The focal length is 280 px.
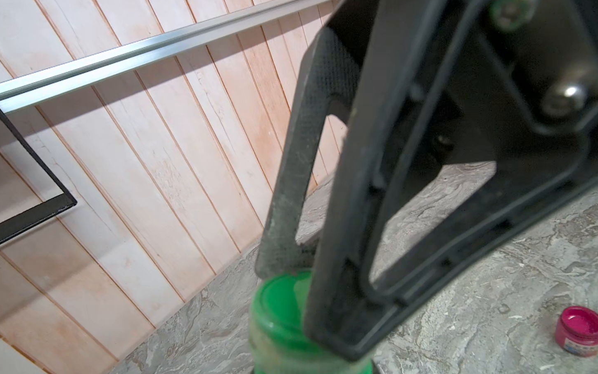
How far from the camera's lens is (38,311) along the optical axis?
402 mm

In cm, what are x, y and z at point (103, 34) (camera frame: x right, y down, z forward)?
(-28.2, -20.4, 44.0)

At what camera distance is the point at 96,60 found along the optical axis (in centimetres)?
40.8

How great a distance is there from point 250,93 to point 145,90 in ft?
0.632

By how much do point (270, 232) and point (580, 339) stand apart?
1.084 feet

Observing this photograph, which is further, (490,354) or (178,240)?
(178,240)

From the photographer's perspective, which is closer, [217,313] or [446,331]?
[446,331]

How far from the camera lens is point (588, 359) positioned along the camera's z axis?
9.23 inches

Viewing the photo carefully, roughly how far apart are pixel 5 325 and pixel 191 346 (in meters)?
0.241

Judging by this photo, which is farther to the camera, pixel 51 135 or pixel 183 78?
pixel 183 78

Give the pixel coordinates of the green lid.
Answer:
(280, 304)

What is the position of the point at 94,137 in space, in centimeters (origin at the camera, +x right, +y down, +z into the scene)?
(-30.3, -6.6, 43.8)

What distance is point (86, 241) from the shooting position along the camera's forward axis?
17.20 inches

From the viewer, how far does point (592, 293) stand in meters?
0.281

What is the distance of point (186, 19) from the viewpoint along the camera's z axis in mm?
509

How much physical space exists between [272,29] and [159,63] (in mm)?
242

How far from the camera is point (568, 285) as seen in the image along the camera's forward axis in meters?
0.296

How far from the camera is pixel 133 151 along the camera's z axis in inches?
18.50
